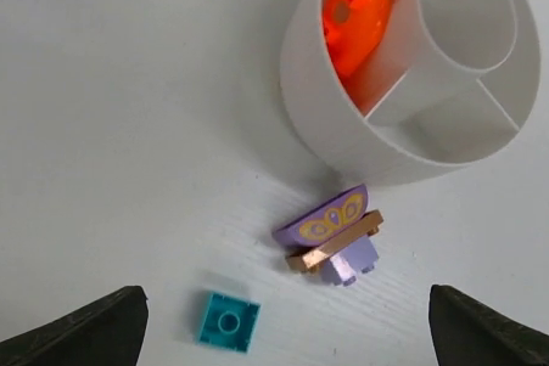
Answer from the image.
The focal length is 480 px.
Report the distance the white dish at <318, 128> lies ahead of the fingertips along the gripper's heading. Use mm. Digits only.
147
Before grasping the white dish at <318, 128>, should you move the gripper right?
yep
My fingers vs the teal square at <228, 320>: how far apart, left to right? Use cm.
left by 3.9
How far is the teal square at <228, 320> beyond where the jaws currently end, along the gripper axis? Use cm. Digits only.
6.5
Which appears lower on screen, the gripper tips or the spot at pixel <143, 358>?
the spot at pixel <143, 358>
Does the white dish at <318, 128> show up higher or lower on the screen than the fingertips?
higher
